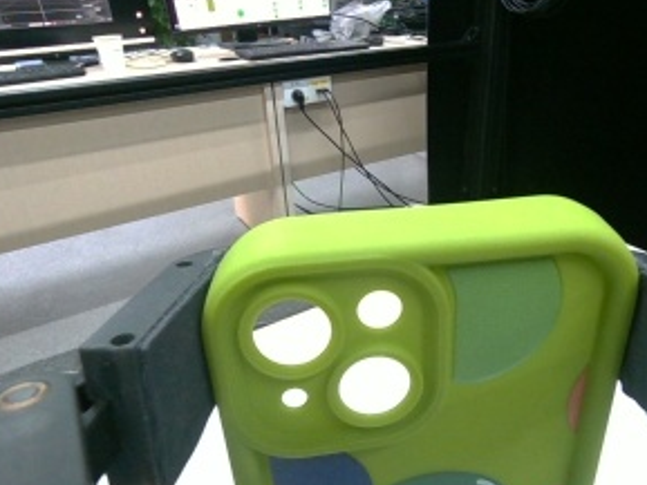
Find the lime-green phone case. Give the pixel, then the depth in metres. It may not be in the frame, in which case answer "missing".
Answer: [430, 343], 0.08m
